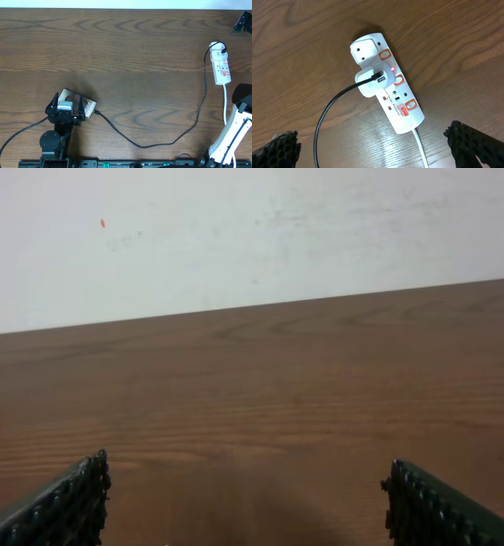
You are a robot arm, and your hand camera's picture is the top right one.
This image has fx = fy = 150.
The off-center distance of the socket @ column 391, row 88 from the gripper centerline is 4.7 cm to the right.
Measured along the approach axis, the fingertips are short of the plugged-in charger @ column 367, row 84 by 17.1 cm.
